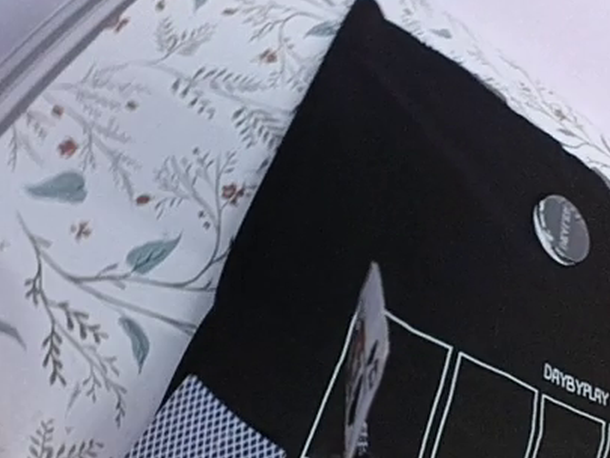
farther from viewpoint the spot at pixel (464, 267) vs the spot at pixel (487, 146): spot at pixel (487, 146)
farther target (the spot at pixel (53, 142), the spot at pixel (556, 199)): spot at pixel (556, 199)
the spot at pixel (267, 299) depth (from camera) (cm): 25.7
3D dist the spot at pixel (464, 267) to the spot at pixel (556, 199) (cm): 13.6
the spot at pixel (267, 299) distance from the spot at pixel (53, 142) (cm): 14.4
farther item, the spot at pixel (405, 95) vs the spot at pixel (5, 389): spot at pixel (405, 95)
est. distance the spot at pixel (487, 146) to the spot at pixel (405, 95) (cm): 8.1
